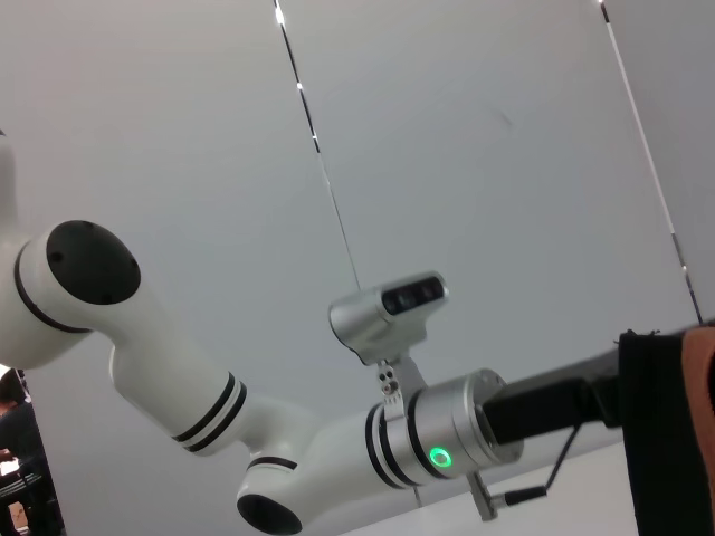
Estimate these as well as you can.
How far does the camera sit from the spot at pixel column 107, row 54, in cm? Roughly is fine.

81 centimetres

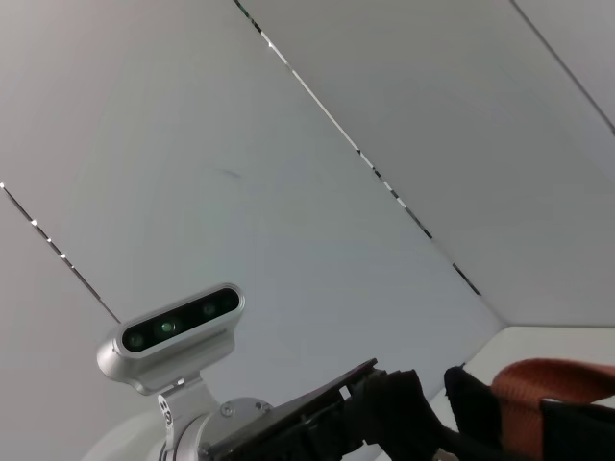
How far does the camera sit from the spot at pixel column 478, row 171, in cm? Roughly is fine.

66 centimetres

